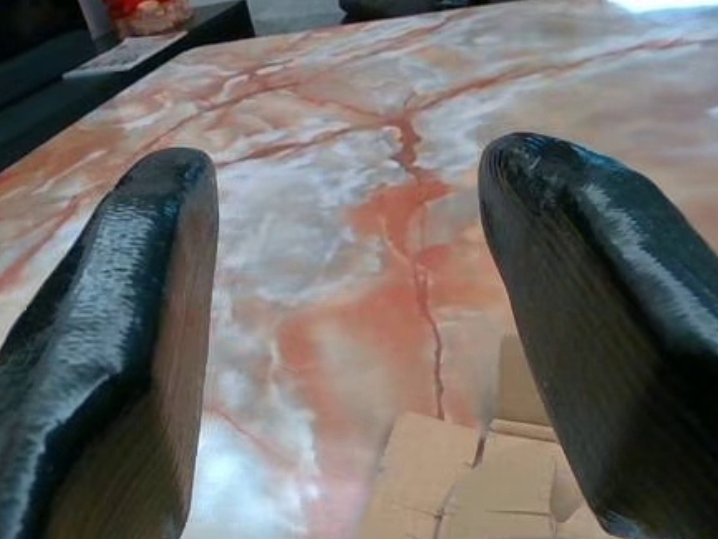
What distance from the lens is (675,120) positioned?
16.06 inches

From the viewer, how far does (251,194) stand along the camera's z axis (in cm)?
42.5

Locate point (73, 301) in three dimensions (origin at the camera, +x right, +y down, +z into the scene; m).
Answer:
(-0.026, 0.003, 0.059)

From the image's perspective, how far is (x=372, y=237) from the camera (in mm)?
356

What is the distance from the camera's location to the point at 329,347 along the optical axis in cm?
28.7

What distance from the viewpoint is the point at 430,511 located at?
0.670 ft

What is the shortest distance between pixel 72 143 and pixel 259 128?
202 mm

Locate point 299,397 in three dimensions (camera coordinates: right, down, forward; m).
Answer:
(-0.024, 0.049, 0.265)

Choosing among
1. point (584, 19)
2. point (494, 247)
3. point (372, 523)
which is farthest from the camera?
point (584, 19)

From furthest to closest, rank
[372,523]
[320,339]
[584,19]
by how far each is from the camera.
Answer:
[584,19], [320,339], [372,523]

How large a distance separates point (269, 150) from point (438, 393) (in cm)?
28.2

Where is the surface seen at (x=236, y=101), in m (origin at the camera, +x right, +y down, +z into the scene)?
(-0.113, -0.154, 0.600)

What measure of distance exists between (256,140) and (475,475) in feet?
1.16

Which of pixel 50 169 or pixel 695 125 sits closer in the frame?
pixel 695 125

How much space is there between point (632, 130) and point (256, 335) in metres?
0.26

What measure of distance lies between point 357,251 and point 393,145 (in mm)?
130

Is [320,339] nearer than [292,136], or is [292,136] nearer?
[320,339]

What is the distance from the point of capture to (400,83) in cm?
55.4

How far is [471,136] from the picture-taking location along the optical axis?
439 mm

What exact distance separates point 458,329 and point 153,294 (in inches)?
9.11

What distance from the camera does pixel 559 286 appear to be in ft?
0.25

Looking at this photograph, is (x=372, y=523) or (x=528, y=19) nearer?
(x=372, y=523)

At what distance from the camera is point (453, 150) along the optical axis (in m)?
0.43
